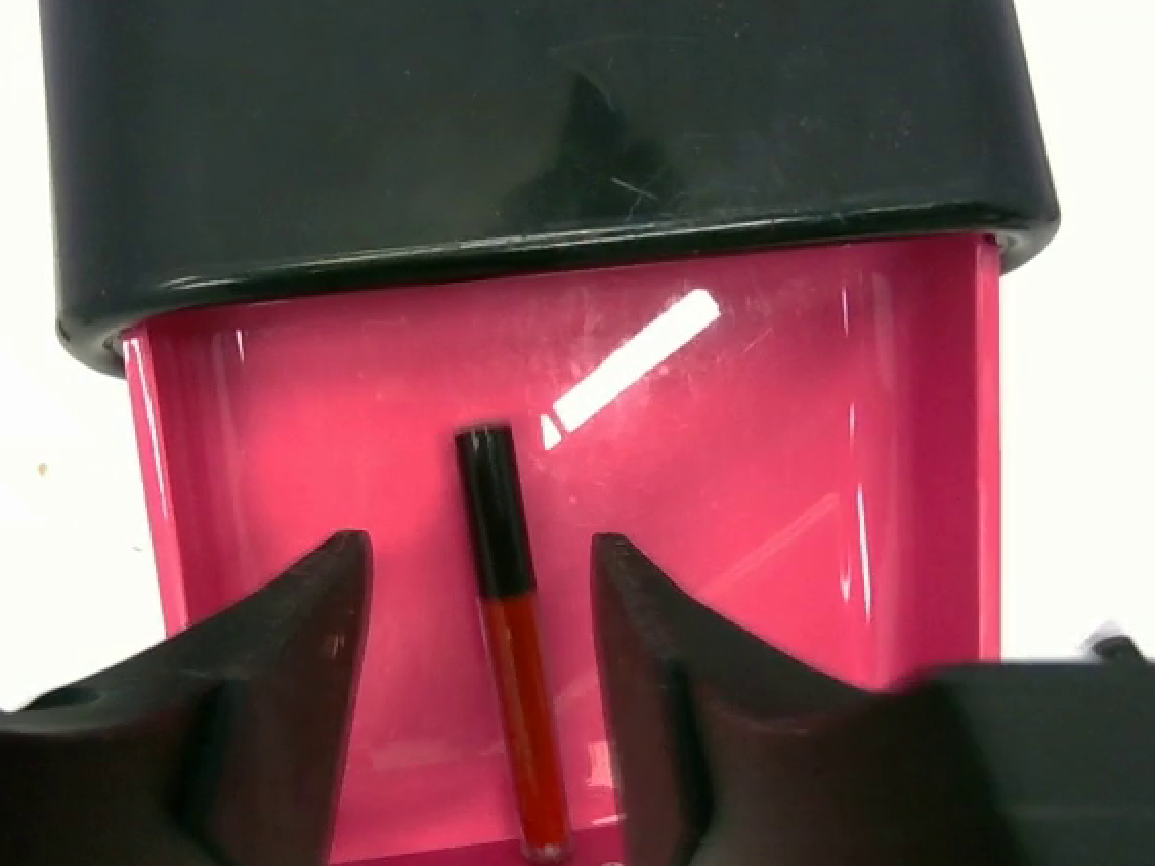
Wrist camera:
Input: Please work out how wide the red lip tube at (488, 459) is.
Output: 1.2cm.
